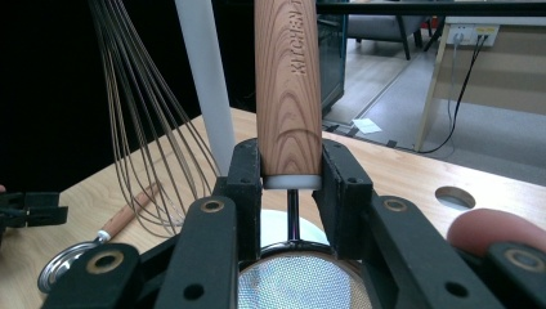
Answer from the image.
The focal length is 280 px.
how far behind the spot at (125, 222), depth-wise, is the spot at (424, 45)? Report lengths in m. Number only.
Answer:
2.63
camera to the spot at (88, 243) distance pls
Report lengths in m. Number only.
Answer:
0.36
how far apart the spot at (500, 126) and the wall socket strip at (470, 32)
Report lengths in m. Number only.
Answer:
0.87
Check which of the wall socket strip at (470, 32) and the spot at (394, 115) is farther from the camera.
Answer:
spot at (394, 115)
